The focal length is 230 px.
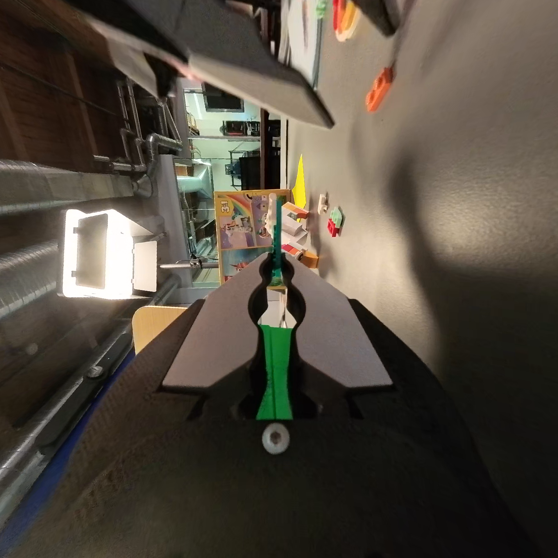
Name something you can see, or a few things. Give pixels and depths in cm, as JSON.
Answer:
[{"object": "grey table", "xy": [452, 271], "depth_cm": 7.4}, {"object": "orange brick", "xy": [380, 89], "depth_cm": 10.8}, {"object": "thin teal lego plate", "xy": [277, 238], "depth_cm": 14.1}, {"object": "lego box", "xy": [241, 238], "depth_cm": 45.1}]

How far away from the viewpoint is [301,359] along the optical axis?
0.072 m

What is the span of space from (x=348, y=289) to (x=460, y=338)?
9.3cm

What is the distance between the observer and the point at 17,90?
8.731ft

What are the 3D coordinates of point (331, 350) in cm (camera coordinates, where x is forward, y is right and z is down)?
(7.5, 1.7, 2.3)

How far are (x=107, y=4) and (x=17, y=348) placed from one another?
376.3 centimetres

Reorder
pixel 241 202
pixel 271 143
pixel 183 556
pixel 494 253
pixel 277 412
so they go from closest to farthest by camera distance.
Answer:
pixel 183 556 → pixel 494 253 → pixel 277 412 → pixel 241 202 → pixel 271 143

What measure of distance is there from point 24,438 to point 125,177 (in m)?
3.440

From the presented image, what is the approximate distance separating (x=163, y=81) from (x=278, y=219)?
104 mm

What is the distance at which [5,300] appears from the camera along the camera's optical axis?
183.9 centimetres

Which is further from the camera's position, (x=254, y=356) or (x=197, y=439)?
(x=254, y=356)

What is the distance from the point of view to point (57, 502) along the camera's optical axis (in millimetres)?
45

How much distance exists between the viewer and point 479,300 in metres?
0.065

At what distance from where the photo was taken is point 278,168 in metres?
2.917

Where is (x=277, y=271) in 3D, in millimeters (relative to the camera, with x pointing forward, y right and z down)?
(144, -1, -5)

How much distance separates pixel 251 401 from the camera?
203 mm

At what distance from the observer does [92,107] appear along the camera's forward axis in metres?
3.597

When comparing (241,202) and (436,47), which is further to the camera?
(241,202)
